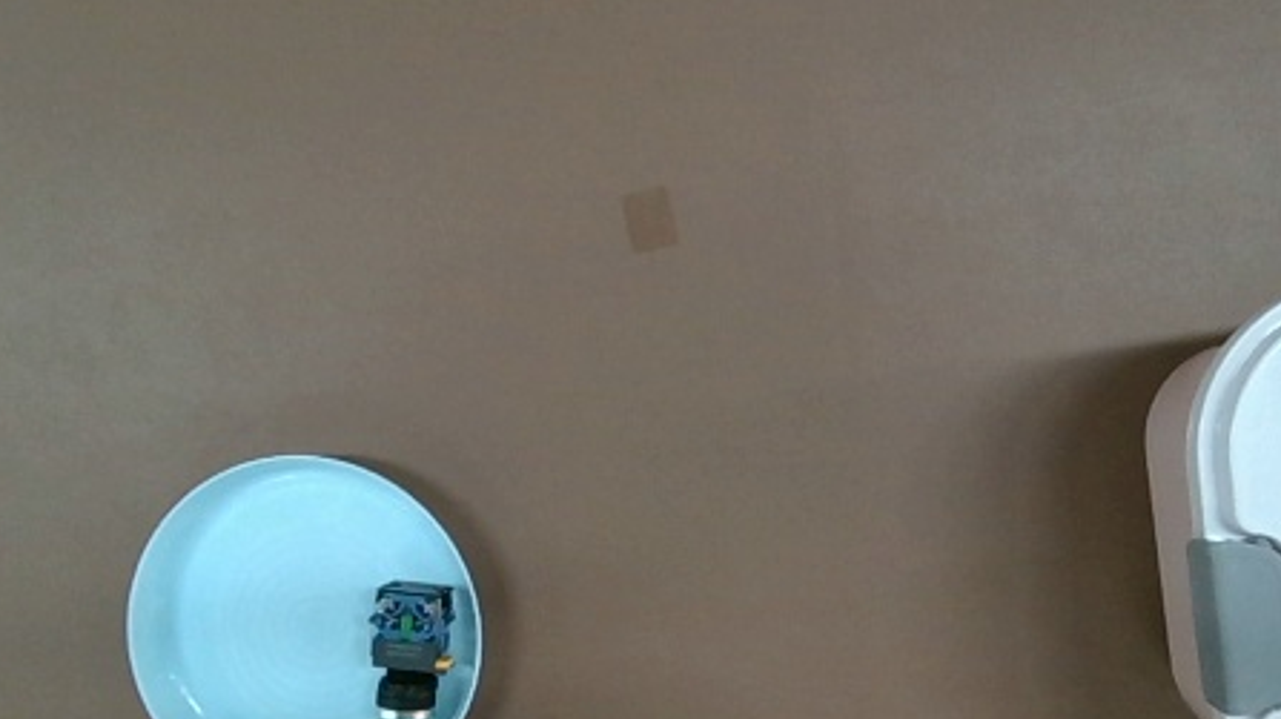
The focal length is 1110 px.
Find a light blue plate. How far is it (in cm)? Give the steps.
Pixel: (259, 577)
Endpoints: (127, 633), (480, 633)
Size in the image = 480 - 127 = 353 px
Physical size: about 18.4 cm
Distance = focal length * physical size / size in the image = 1110 * 18.4 / 353 = 57.9 cm
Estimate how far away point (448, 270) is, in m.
0.564
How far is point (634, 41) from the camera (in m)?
0.551
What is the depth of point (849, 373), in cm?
55.6
